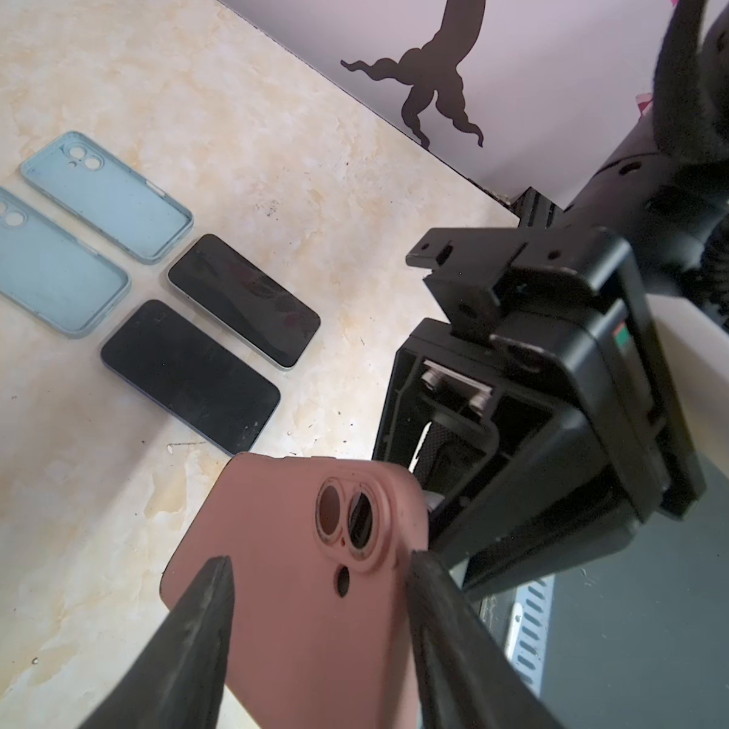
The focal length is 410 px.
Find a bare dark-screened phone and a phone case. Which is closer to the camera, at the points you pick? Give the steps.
Bare dark-screened phone: pixel (167, 358), depth ≈ 35.6 cm
Phone case: pixel (94, 186), depth ≈ 40.4 cm
Comparison: 35.6 < 40.4
Closer to the camera: bare dark-screened phone
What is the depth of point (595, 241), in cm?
9.0
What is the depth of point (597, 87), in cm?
54.2
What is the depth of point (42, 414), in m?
0.315
